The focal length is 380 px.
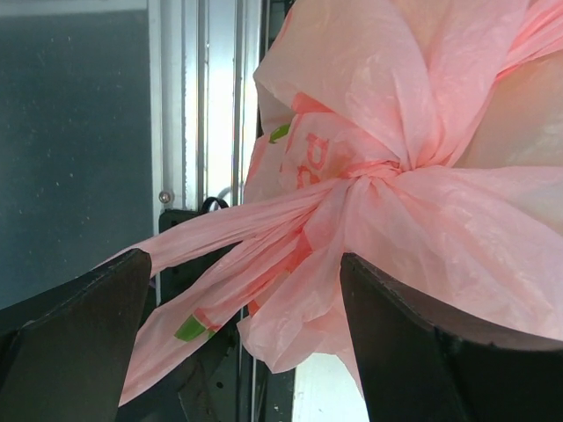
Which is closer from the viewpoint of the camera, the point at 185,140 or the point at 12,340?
the point at 12,340

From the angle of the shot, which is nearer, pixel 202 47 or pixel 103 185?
pixel 202 47

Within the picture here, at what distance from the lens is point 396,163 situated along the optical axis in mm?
165

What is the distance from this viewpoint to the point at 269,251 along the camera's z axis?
0.178 metres

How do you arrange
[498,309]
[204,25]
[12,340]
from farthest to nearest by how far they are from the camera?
[204,25] > [498,309] > [12,340]

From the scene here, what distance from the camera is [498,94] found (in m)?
0.217

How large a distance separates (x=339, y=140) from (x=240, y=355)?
8.99 inches

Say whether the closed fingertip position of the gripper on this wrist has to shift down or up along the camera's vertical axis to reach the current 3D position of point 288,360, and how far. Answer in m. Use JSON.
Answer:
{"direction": "down", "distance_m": 0.046}

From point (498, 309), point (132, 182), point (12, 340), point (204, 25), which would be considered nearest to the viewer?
point (12, 340)

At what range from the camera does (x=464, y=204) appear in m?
0.158

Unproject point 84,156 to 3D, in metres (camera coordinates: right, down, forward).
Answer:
(-0.174, -0.048, 0.323)

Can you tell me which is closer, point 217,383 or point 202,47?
point 202,47

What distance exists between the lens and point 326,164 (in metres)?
0.171

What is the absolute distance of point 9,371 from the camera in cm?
6.4

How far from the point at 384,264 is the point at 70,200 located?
0.295m

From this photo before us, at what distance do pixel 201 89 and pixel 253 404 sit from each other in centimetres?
27.3

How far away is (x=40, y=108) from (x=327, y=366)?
13.10 inches

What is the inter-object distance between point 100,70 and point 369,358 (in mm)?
306

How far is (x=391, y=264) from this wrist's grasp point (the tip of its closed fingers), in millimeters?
59

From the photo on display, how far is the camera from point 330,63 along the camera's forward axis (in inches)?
6.62

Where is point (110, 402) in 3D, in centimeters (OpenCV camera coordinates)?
(-5.1, 5.7, 10.8)

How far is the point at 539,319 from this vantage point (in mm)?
157

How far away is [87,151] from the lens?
321 mm

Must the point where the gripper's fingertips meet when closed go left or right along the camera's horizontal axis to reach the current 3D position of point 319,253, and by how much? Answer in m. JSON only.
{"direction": "right", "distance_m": 0.031}

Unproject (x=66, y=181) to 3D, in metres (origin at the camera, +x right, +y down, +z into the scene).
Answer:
(-0.194, -0.027, 0.330)

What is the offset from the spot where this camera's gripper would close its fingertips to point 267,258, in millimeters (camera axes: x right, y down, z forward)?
(9, 4, 30)

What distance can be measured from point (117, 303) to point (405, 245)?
0.353 feet
